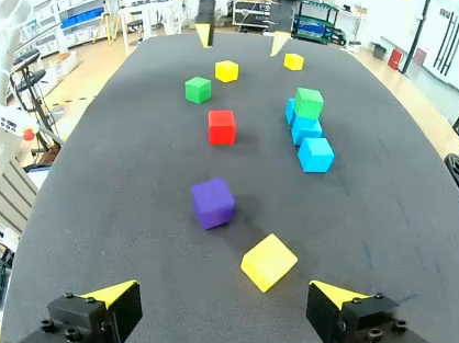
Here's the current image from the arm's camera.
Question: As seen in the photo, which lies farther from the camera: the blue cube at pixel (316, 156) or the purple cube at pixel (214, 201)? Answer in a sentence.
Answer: Given the blue cube at pixel (316, 156) and the purple cube at pixel (214, 201), the farther one from the lens is the blue cube.

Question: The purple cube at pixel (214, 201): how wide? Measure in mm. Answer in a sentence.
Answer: The true width of the purple cube at pixel (214, 201) is 32 millimetres.

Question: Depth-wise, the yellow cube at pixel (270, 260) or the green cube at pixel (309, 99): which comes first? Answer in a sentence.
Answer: Between the yellow cube at pixel (270, 260) and the green cube at pixel (309, 99), the lens is nearest to the yellow cube.

